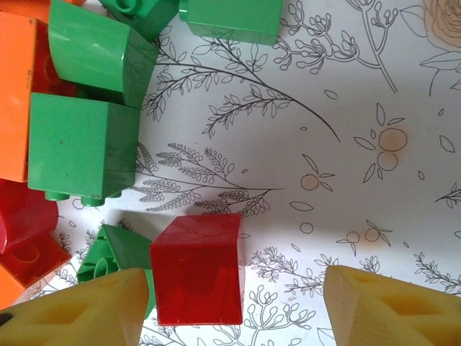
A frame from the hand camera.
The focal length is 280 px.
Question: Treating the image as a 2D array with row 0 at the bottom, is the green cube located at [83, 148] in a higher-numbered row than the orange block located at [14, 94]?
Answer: No

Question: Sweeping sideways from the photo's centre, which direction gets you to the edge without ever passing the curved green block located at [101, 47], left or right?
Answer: Right

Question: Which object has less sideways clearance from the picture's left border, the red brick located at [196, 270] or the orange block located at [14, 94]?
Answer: The orange block

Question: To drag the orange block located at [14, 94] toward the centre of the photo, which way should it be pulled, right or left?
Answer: Right

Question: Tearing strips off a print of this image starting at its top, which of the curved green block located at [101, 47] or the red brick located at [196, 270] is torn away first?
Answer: The curved green block

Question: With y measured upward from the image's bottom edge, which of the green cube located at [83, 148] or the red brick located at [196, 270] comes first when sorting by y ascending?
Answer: The red brick

